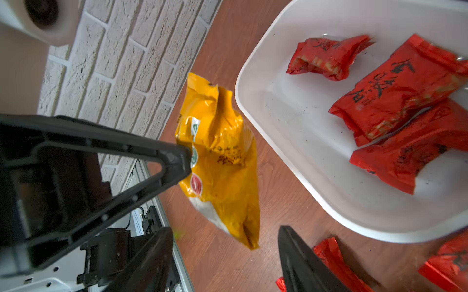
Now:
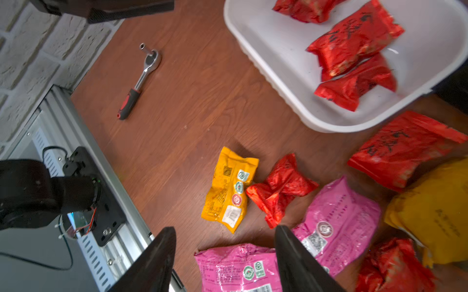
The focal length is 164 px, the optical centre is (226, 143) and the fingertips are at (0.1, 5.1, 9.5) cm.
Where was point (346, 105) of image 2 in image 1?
[397, 184]
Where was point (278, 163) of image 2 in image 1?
[315, 250]
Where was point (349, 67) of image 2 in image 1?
[395, 126]
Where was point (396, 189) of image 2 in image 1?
out of view
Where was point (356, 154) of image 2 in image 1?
[434, 260]
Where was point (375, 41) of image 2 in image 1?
[430, 90]
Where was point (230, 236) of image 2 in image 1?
out of view
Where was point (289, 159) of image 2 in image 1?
[328, 246]
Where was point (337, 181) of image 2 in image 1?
out of view
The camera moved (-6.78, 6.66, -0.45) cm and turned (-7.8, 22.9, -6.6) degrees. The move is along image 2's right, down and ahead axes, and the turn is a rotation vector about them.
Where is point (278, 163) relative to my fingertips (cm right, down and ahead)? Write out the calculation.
Same point in image 1: (315, 250)
Lens distortion: small, but non-square pixels can throw off triangulation
Depth by eye ≈ 22.2 cm
Right of the camera ≈ 7.1 cm
Down from the camera ≈ 2.5 cm
Offset = (right, down, depth) - fingertips = (7.1, 2.5, 22.2) - (0.1, 5.1, 9.5) = (7.0, -2.6, 12.7) cm
Between the fingers? no
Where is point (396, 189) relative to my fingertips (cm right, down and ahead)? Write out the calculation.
Same point in image 1: out of view, so can't triangulate
Depth by eye ≈ 17.3 cm
Right of the camera ≈ 18.0 cm
Down from the camera ≈ 4.6 cm
Offset = (right, down, depth) - fingertips = (18.0, 4.6, 17.3) - (0.1, 5.1, 9.5) = (17.9, -0.5, 7.8) cm
Between the fingers? no
